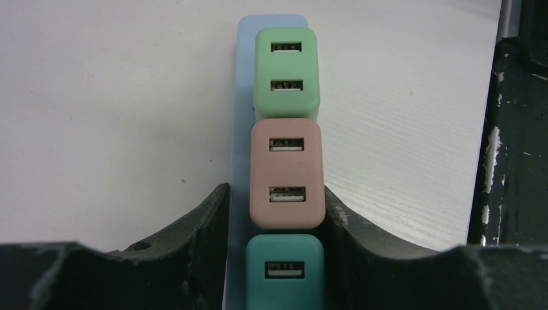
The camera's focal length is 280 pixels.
Query: If the light-blue power strip and the teal plug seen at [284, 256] swapped places, would the light-blue power strip end up farther from the camera than it is now? Format: JSON
Result: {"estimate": "no"}
Query: Suppose scene points in front of the lens get negative z values. Which object's z is the maximum of the two, the light-blue power strip or the teal plug? Format: JSON
Result: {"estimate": "the teal plug"}
